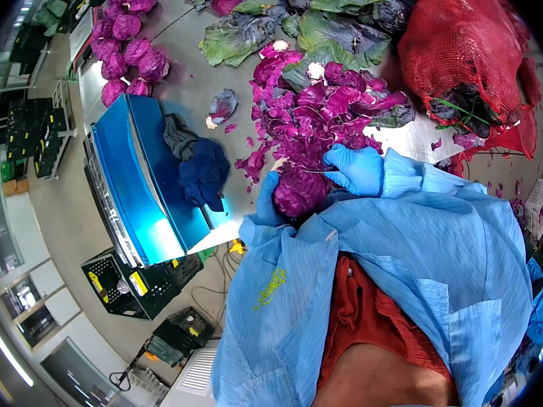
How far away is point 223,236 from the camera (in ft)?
2.07

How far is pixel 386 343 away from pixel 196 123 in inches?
25.29

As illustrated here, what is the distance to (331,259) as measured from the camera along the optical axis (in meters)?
0.20

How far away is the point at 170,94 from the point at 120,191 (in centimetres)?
34.4

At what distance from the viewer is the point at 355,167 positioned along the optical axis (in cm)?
29.3

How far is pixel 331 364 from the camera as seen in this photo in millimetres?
136

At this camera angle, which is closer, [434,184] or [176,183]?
[434,184]

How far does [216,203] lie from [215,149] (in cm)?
15.6

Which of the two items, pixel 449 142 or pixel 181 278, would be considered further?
pixel 181 278

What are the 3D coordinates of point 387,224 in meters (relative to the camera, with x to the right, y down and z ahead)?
(0.144, 0.025, 0.228)

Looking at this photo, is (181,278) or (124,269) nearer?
(124,269)

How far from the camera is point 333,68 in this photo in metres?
0.41

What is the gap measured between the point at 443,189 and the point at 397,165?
9.3 centimetres

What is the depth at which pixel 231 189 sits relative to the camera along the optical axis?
610 mm

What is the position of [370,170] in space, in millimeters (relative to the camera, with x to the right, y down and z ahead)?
(152, -50, 290)

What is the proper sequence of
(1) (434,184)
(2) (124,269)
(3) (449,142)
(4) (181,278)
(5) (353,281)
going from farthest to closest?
(4) (181,278) > (2) (124,269) > (3) (449,142) > (1) (434,184) > (5) (353,281)

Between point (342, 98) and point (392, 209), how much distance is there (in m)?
0.31

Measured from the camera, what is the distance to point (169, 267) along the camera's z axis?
97.8 cm

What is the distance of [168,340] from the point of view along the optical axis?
137.3 centimetres

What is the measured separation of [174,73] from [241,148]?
14.14 inches

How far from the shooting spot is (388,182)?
0.28 m

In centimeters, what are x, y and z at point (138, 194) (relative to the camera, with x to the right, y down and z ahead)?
(-35.8, -2.5, 48.2)

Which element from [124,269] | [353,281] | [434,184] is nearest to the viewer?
[353,281]
